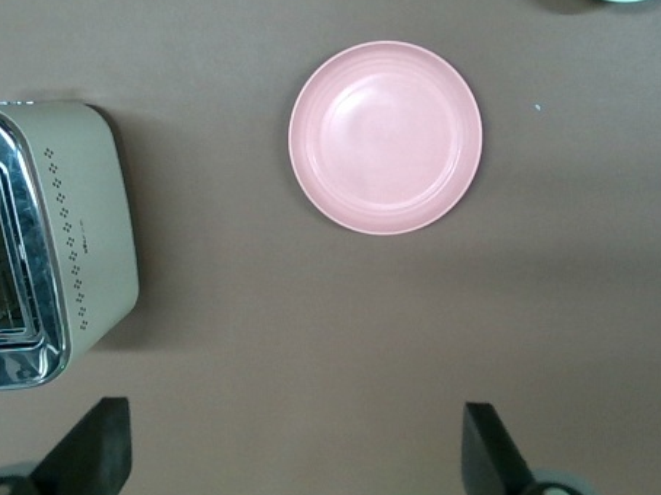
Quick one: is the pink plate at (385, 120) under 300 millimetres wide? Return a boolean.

True

